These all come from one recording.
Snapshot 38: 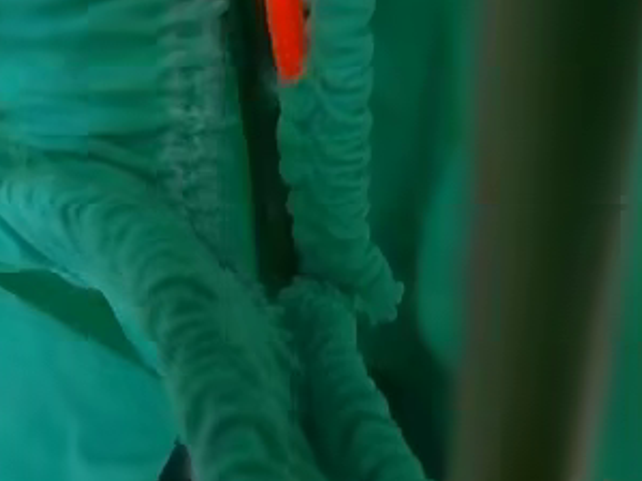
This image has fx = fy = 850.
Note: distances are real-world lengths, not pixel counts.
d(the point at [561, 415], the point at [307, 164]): 1.4 inches
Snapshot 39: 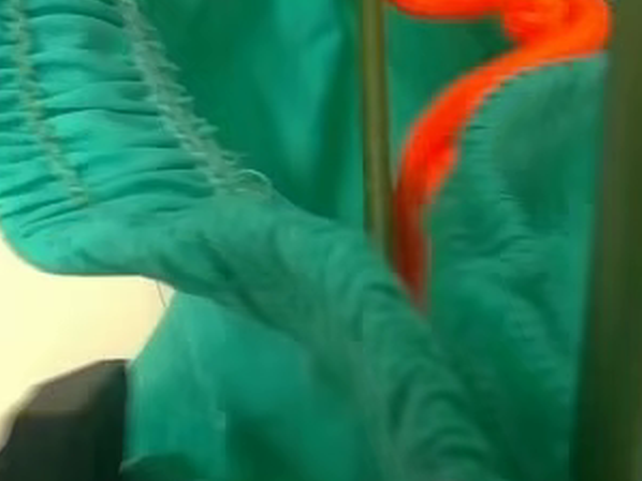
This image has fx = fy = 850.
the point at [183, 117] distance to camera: 4.7 inches
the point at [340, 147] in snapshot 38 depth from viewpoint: 3.3 inches
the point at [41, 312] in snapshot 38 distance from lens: 3.5 inches
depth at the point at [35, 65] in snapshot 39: 4.4 inches
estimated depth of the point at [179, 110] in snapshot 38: 3.2 inches
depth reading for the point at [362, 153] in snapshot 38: 3.4 inches
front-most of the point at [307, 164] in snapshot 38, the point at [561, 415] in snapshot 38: the point at [561, 415] in snapshot 38
